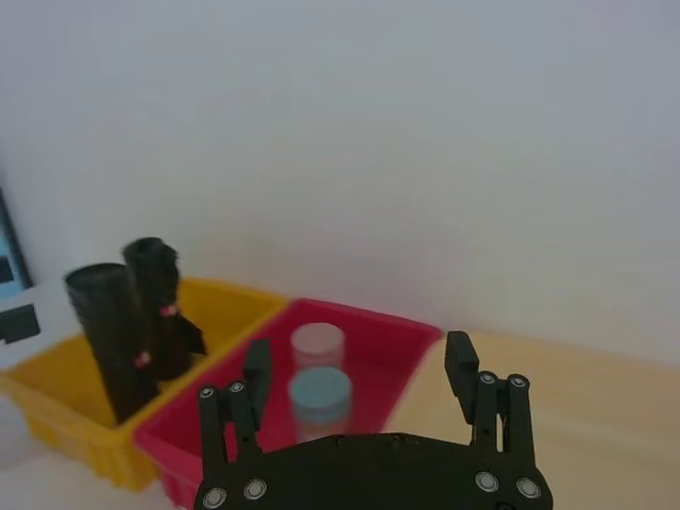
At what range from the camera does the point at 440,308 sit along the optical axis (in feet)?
1.419

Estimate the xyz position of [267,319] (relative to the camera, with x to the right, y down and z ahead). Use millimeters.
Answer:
(-82, 70, 457)

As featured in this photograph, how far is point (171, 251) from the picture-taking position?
43.5cm

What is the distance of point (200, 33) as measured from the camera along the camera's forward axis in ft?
1.484

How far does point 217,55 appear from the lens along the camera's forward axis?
45.2cm

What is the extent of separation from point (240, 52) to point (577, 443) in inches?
19.70

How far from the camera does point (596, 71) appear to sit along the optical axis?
0.304m

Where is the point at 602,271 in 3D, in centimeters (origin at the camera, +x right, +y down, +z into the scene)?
(22.1, 1.4, 35.0)

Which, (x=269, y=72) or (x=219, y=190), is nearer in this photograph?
(x=269, y=72)

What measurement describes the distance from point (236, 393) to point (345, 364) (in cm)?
33.8

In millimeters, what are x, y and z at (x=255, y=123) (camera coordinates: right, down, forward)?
(-95, -144, 458)

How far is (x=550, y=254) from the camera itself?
36.5 centimetres

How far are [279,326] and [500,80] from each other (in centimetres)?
32.0

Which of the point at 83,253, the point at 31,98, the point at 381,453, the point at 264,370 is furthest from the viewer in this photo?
the point at 83,253

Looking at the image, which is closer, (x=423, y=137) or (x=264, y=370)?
(x=264, y=370)

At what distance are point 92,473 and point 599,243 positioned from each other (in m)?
0.477

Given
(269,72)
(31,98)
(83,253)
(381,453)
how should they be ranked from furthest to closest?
(83,253), (31,98), (269,72), (381,453)

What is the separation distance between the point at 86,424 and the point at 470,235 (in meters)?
0.360

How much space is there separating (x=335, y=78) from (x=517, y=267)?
9.74 inches

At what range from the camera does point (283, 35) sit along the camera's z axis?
1.346 feet

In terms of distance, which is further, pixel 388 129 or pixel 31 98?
pixel 31 98

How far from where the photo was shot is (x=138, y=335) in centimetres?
37.9

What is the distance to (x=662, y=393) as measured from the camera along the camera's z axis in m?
0.351
